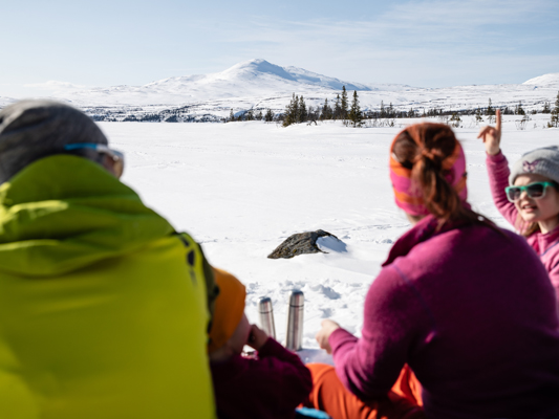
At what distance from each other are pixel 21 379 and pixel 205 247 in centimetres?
480

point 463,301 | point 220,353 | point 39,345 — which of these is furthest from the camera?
point 220,353

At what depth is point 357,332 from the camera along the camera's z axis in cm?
292

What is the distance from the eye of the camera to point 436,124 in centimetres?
135

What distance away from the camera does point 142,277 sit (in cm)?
93

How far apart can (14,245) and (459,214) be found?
1.08 m

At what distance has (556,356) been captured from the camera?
4.12 feet

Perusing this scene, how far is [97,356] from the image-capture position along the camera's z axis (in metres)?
0.89

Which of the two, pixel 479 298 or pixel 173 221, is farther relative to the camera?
pixel 173 221

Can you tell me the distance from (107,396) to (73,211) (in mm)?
392

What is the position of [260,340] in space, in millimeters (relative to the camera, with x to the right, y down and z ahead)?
(-67, 465, 1546)

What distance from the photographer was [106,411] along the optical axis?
922mm

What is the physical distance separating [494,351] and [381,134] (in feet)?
73.6

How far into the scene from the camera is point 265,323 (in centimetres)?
243

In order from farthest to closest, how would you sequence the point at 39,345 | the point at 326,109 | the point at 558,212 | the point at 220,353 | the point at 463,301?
the point at 326,109, the point at 558,212, the point at 220,353, the point at 463,301, the point at 39,345

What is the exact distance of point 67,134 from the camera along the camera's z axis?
1113 mm

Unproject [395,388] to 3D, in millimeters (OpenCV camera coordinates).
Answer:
(454, 698, 1710)

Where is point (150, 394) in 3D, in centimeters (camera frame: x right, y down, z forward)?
(-28, 41, 96)

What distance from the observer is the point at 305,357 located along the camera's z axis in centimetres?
242

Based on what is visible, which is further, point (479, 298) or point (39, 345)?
point (479, 298)

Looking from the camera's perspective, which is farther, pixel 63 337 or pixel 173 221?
pixel 173 221

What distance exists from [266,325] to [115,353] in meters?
1.59

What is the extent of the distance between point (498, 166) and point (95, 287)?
2.30m
